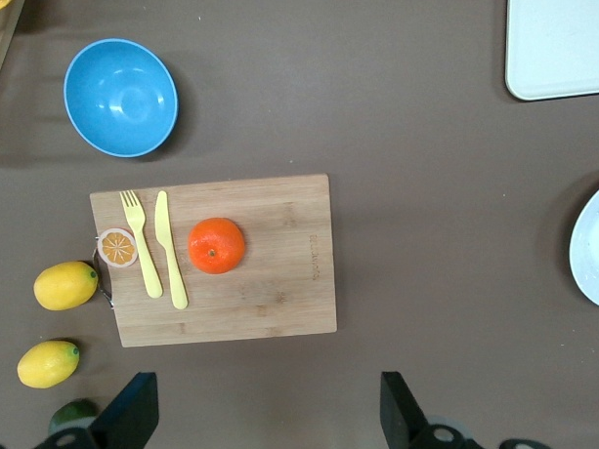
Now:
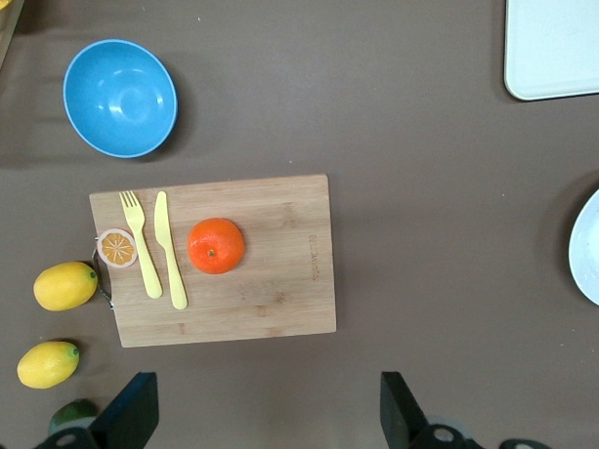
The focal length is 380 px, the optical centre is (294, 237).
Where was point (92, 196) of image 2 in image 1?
[92, 196]
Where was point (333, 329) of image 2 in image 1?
[334, 329]
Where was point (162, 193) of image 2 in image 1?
[163, 193]
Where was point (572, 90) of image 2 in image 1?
[573, 90]
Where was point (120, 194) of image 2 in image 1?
[121, 194]
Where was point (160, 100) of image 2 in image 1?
[161, 99]
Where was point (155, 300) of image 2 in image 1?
[156, 299]
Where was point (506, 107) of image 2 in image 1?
[507, 107]
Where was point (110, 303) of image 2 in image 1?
[111, 302]
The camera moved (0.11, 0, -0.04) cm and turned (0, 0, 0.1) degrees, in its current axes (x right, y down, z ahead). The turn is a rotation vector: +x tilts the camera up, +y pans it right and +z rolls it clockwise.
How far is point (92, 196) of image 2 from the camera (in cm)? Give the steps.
In image 1: (92, 196)
Lens distortion: small
With the camera's turn undone = (92, 196) rotated by (0, 0, -0.1) degrees = (92, 196)
Disparity in x = 92 − 92 = 0 px, too small to triangulate
Depth ≈ 52.2 cm
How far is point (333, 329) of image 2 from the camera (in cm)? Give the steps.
In image 1: (334, 329)
Lens distortion: small
With the camera's turn undone = (334, 329) rotated by (0, 0, -0.1) degrees = (334, 329)
Disparity in x = 334 − 333 = 1 px, too small to triangulate
Depth ≈ 57.4 cm
